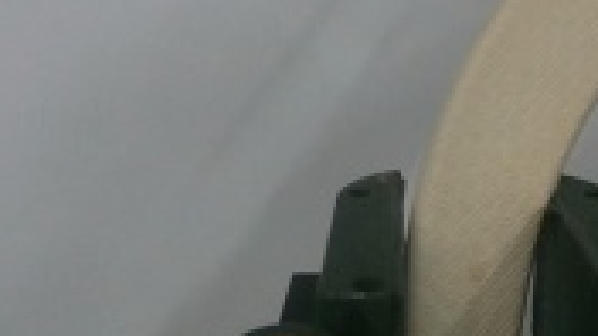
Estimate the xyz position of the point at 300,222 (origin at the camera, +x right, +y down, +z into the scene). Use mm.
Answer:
(1, 11, 147)

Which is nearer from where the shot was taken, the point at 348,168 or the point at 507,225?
the point at 507,225

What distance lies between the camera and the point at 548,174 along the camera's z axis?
0.291 ft

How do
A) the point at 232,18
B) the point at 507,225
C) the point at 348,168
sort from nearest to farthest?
the point at 507,225 → the point at 348,168 → the point at 232,18

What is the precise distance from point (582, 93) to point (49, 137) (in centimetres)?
11.7

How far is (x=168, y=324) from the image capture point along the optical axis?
0.467ft

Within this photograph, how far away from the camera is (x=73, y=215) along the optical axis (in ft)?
0.51

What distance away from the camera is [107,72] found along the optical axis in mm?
173

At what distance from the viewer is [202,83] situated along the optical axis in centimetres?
16.9

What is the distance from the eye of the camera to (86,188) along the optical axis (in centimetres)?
15.9

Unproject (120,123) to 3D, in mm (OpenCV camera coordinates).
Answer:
(-37, -9, 166)

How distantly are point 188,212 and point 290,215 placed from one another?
2.1cm

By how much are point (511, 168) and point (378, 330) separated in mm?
28

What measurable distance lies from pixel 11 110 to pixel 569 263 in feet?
0.43

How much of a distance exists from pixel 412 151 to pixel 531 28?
63 millimetres

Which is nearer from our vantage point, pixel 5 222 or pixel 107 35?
pixel 5 222

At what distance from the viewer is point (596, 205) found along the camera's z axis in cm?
8.8

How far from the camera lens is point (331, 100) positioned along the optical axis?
0.16 m

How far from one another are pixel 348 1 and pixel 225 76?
3.4 cm

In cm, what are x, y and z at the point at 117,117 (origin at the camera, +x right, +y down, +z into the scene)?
(-3.8, -1.1, 16.7)

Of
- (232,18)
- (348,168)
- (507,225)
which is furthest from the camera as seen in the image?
(232,18)

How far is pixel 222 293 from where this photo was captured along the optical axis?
0.14 m

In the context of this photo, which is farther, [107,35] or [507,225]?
[107,35]
